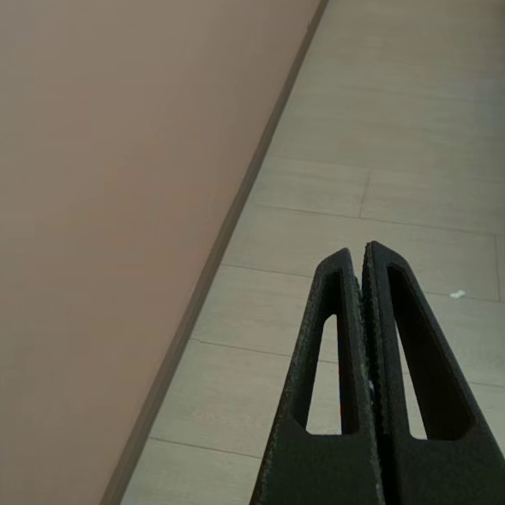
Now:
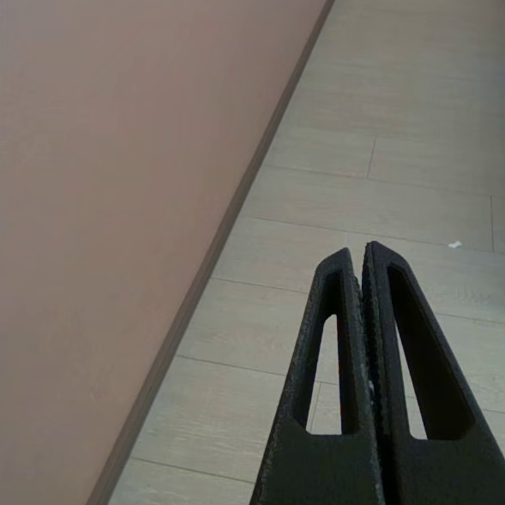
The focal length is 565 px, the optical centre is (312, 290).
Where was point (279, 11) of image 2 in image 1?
[261, 37]
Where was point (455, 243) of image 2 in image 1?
[458, 293]
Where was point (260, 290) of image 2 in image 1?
[244, 354]
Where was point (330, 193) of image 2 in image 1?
[320, 235]
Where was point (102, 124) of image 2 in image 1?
[38, 211]
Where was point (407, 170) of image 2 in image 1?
[404, 206]
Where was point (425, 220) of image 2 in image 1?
[425, 266]
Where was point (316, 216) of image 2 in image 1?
[306, 263]
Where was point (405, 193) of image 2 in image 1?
[402, 233]
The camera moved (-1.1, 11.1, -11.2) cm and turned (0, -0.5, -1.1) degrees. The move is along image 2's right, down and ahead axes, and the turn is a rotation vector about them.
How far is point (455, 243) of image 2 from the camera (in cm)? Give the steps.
Match in image 1: (458, 293)
Lens distortion: small
Corrected for the turn = (458, 293) rotated by (0, 0.5, 1.1) degrees = (463, 296)
Parallax in y = 296 − 243 = 53 px
Pixels from centre = 296 − 290 = 6 px
Depth = (focal length × move down − pixels from centre × move ahead) ÷ parallax = (565 × 11.1 − 6 × (-11.2)) ÷ 53 = (6271.5 − (-67.2)) ÷ 53 = 6338.7 ÷ 53 = 119.6 cm
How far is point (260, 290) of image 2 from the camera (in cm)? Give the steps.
Match in image 1: (244, 354)
Lens distortion: small
Corrected for the turn = (244, 354) rotated by (0, 0.5, 1.1) degrees = (248, 353)
Parallax in y = 353 − 290 = 63 px
Pixels from centre = 353 − 290 = 63 px
Depth = (focal length × move down − pixels from centre × move ahead) ÷ parallax = (565 × 11.1 − 63 × (-11.2)) ÷ 63 = (6271.5 − (-705.6)) ÷ 63 = 6977.1 ÷ 63 = 110.7 cm
